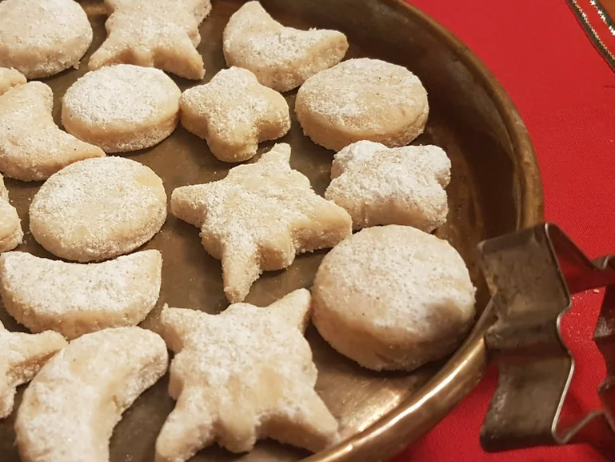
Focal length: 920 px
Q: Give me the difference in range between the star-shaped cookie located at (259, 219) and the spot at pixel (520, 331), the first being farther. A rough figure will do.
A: 60 millimetres
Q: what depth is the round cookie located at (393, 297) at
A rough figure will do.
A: 262 millimetres
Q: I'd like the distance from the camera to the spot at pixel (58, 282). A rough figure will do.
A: 279 millimetres
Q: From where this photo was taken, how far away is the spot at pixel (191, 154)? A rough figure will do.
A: 335 millimetres
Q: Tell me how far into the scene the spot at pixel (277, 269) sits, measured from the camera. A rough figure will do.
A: 296 millimetres
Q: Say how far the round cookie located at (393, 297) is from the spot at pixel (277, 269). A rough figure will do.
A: 45 millimetres
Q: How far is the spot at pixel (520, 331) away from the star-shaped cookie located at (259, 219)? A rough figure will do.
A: 89 millimetres
